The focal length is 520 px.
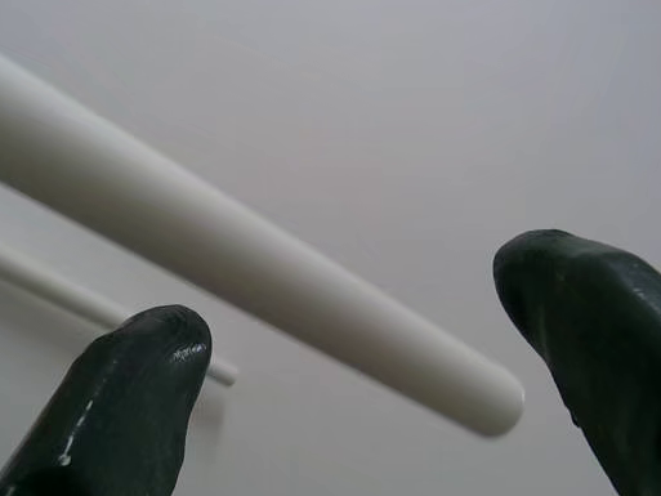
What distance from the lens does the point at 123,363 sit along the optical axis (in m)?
0.071

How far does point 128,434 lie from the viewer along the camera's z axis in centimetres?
6.5

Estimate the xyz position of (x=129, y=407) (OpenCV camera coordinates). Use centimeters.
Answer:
(-2.6, 2.1, 6.7)

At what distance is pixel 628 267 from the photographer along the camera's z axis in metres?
0.074

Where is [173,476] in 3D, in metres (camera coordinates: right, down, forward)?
(-0.025, 0.036, 0.080)

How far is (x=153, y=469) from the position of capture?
72mm

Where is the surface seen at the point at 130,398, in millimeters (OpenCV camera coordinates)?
(-27, 20, 68)

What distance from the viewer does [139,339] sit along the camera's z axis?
3.13 inches

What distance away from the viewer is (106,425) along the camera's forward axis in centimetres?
6.3

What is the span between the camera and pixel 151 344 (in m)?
0.080

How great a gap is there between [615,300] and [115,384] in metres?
0.067

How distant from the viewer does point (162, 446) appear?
7.4 cm

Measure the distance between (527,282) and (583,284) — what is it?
0.047ft

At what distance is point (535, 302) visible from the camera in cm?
8.6
